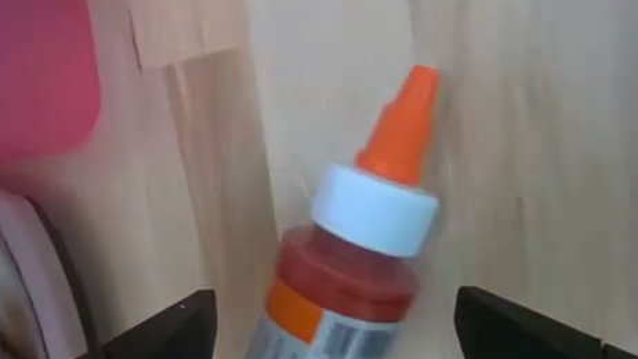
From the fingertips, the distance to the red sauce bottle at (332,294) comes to 14 mm.
